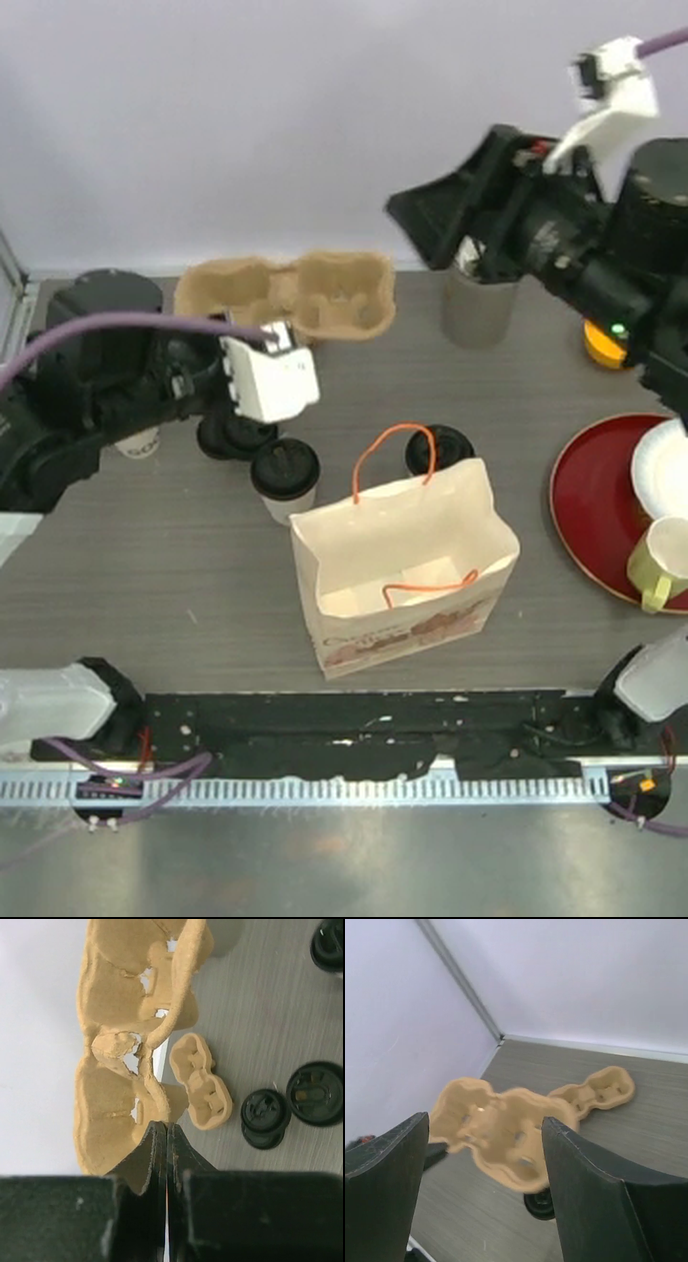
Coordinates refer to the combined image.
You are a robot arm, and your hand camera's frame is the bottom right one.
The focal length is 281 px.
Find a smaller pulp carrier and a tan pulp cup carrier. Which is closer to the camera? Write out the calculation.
Smaller pulp carrier: at (595, 1091), depth ≈ 71.1 cm
Tan pulp cup carrier: at (502, 1126), depth ≈ 32.7 cm
Depths: 32.7 < 71.1
Closer to the camera: tan pulp cup carrier
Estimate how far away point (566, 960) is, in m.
0.658
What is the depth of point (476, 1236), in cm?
68.5
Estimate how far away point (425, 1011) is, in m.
0.856
